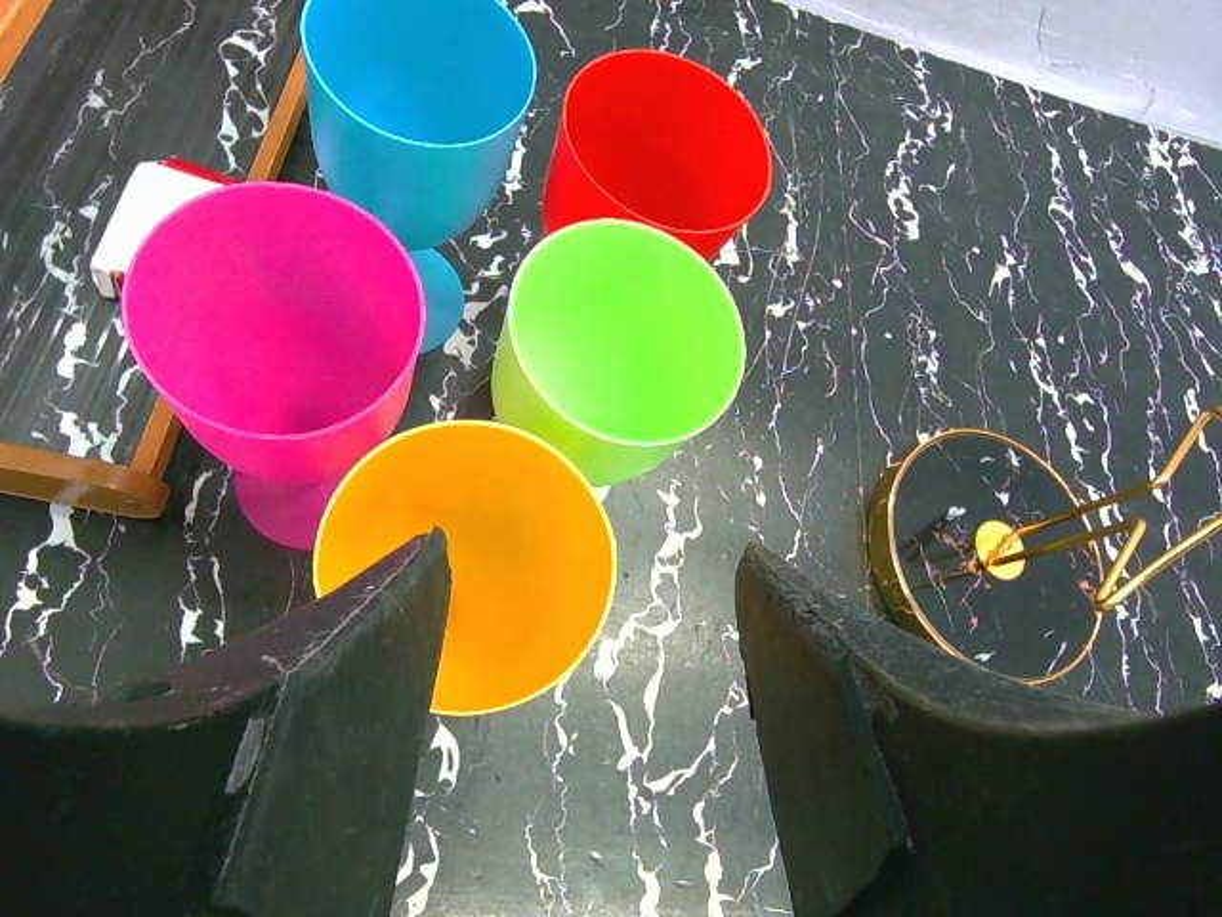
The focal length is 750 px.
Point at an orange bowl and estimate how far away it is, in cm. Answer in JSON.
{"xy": [524, 524], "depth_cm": 25.6}
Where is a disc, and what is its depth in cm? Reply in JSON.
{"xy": [965, 488], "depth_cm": 45.1}
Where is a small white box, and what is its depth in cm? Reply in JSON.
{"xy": [163, 186], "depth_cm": 37.1}
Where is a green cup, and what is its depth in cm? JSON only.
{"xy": [621, 354], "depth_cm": 30.4}
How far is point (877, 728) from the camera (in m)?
0.072
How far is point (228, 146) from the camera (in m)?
0.409
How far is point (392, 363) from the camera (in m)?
0.267
